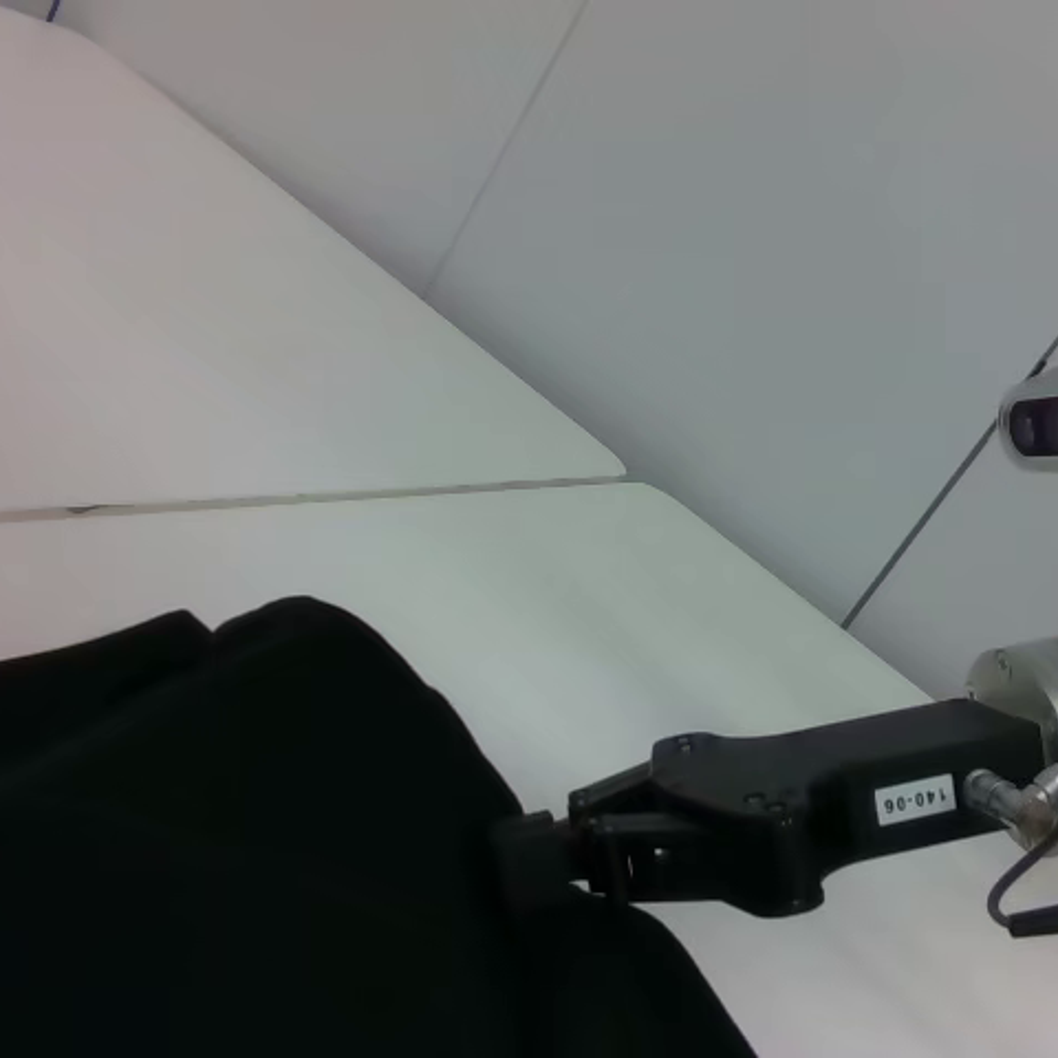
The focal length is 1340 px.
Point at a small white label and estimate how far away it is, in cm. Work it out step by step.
Pixel: (918, 799)
Endpoints: (877, 808), (953, 791)
Apparent span = sqrt((953 - 877)**2 + (808 - 791)**2) = 78 px
True span ~ 2.2 cm
Distance from the camera = focal length * true span / apparent span = 1340 * 2.2 / 78 = 37.8 cm
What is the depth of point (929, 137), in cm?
82.7
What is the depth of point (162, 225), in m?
0.776
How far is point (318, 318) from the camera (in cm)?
79.5
